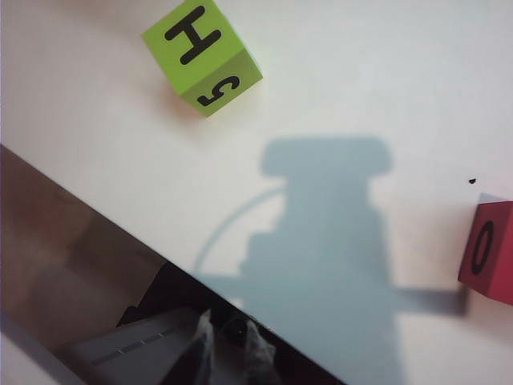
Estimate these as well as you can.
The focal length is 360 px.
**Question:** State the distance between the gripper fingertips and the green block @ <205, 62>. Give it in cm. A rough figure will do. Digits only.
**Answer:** 17

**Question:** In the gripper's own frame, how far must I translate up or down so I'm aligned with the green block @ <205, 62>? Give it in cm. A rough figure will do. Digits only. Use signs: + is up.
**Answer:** 3

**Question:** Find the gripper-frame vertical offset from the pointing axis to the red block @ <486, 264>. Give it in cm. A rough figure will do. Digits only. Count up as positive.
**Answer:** -5

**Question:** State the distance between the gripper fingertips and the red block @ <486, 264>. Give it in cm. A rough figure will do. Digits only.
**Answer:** 16

